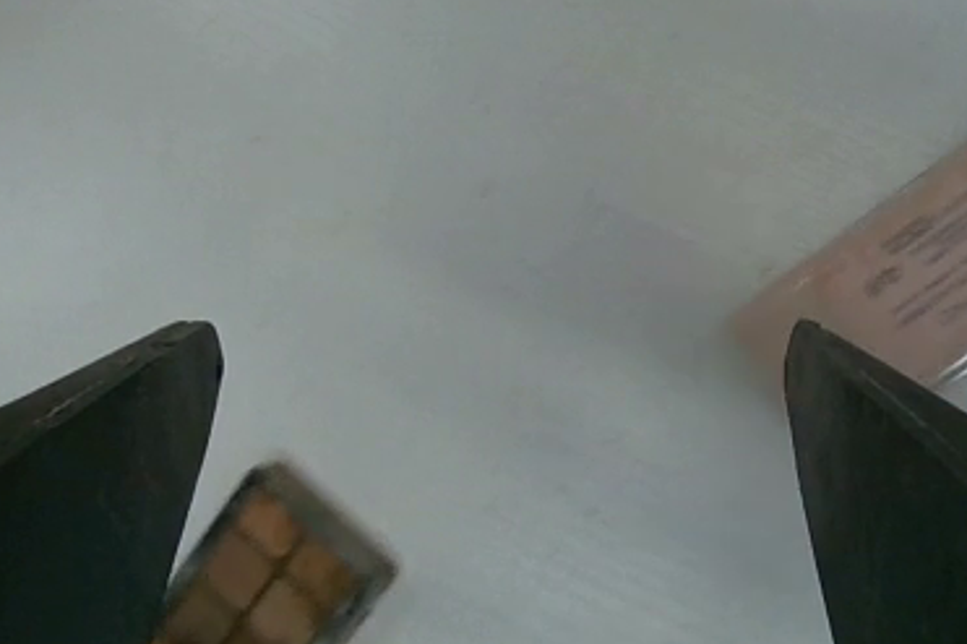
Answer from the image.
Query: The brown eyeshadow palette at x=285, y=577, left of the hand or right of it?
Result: Left.
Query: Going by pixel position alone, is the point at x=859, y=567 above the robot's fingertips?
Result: No.
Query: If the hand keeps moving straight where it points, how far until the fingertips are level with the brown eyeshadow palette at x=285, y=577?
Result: 0.028 meters.
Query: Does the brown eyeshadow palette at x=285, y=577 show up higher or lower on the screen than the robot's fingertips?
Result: Lower.
